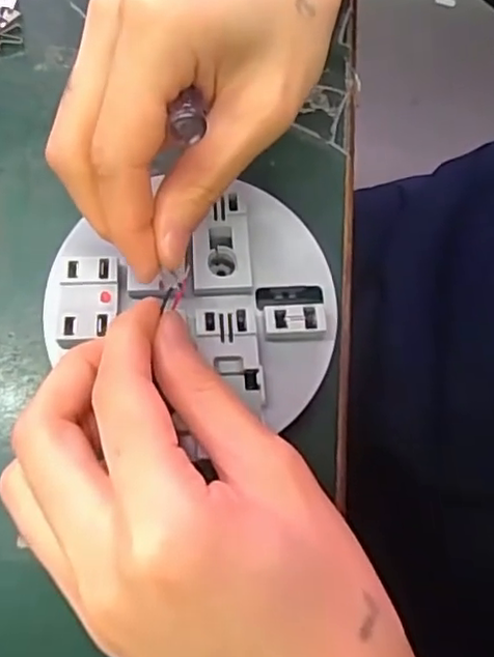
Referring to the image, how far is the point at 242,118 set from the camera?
0.18m

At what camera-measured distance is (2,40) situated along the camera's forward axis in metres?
0.27

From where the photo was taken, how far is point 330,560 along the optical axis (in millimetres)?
182

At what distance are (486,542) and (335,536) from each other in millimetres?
145

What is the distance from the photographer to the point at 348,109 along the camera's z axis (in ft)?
0.91

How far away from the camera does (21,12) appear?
10.70 inches

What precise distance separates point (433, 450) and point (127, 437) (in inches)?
7.26

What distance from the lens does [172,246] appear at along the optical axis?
0.19 meters

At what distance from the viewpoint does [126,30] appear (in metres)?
0.15

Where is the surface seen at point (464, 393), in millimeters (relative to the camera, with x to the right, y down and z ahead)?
(94, 22, 312)

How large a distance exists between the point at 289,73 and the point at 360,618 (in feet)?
0.46

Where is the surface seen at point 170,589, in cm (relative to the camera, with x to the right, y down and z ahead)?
(-1.8, 5.2, 15.8)

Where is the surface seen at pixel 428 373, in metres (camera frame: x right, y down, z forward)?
(0.080, 0.014, 0.317)

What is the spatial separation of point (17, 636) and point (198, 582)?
95 millimetres

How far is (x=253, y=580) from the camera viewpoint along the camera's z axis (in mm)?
164

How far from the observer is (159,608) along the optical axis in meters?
0.16
